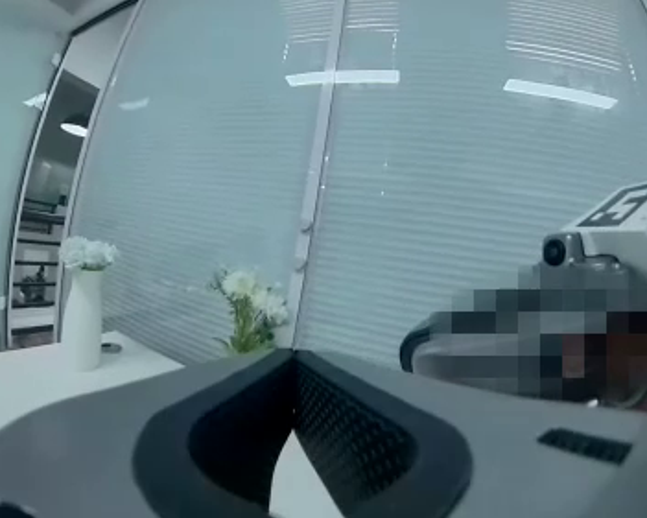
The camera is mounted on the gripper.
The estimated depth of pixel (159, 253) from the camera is 0.789 m.
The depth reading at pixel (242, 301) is 0.506 m.
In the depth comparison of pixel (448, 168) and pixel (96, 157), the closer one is pixel (448, 168).
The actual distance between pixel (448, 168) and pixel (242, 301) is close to 0.535 m.
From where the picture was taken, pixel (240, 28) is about 0.735 m away.
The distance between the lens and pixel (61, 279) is 0.929 m.
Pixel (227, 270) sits 0.727 m from the camera.
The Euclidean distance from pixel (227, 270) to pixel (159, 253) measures 0.266 m.
